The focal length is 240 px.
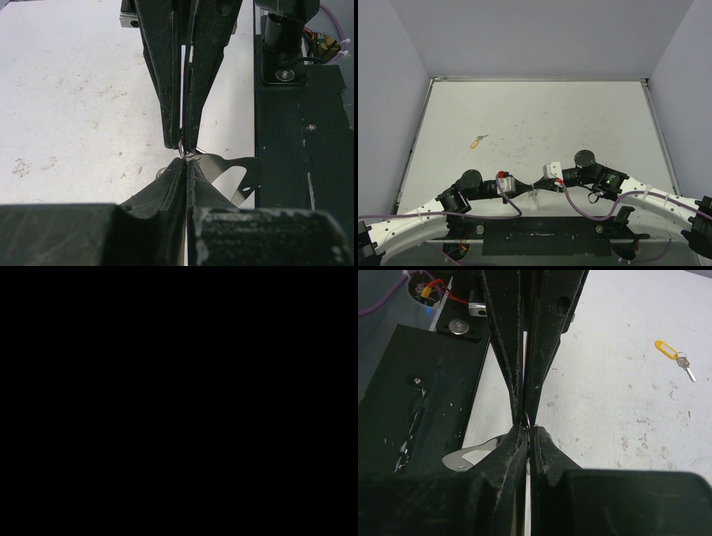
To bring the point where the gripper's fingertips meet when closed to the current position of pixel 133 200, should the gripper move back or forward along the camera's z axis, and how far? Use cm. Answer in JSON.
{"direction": "back", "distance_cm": 6.5}

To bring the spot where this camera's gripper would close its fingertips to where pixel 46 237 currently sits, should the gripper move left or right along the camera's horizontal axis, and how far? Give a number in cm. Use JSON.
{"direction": "left", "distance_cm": 2.3}

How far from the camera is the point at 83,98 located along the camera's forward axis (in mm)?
447

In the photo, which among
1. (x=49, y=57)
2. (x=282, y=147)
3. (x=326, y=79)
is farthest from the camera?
(x=49, y=57)

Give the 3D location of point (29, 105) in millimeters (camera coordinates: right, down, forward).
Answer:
(-271, -49, 460)

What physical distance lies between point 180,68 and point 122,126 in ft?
0.934

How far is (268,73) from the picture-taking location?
1.285 ft

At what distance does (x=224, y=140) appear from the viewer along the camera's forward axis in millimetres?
343

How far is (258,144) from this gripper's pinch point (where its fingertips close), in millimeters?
211

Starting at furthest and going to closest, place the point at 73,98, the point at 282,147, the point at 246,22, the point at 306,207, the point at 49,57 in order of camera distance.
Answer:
the point at 49,57, the point at 246,22, the point at 73,98, the point at 282,147, the point at 306,207

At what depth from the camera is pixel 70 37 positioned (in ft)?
1.889

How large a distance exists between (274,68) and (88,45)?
1.313 ft

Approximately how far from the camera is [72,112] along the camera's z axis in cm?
43.1

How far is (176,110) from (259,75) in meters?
0.320

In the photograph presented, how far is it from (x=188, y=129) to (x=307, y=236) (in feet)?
0.351

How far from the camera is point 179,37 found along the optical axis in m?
0.117

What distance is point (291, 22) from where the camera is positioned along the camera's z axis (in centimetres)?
36.4

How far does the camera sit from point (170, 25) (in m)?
0.113

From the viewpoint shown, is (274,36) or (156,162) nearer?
(156,162)

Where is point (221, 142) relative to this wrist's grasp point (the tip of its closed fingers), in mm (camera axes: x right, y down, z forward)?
(59, -5, 194)

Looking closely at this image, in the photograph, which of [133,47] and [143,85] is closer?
[143,85]

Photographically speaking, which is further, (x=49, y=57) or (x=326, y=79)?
(x=49, y=57)

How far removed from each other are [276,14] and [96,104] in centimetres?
33.4

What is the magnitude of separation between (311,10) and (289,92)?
4.67 inches

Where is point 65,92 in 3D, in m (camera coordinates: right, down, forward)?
(-0.209, -0.076, 0.465)

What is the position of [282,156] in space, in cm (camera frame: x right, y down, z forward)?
(14.3, 3.2, 31.2)

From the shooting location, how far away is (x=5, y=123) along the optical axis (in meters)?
0.445
